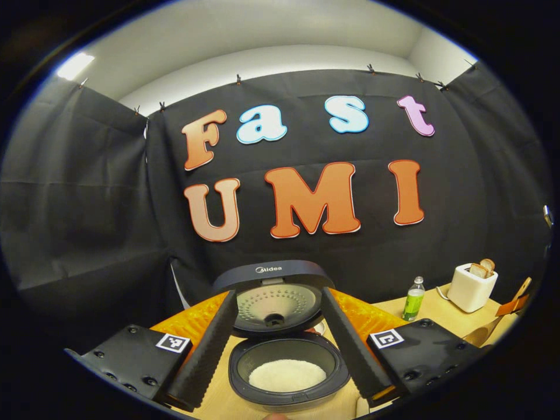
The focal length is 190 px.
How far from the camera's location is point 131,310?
52.6 centimetres

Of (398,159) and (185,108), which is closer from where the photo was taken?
(398,159)

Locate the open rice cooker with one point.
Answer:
(287, 374)

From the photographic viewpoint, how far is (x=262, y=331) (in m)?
0.293

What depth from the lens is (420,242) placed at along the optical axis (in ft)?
1.998

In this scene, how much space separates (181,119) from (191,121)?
111 millimetres

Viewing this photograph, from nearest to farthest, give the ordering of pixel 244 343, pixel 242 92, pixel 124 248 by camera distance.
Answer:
pixel 244 343
pixel 124 248
pixel 242 92

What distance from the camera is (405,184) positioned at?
0.638 metres

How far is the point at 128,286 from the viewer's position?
0.566 meters

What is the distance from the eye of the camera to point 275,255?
0.750 m

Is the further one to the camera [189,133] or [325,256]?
[189,133]

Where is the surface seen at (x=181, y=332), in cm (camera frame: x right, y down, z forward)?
(-5.5, 7.9, 7.2)

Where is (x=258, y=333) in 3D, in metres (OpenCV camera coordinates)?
(-0.040, 0.277, 0.291)

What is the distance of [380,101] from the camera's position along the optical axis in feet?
2.164

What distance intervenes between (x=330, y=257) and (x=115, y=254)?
0.933 meters

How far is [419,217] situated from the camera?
61.7cm

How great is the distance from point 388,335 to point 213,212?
2.754 feet

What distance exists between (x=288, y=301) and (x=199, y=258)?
2.560 ft
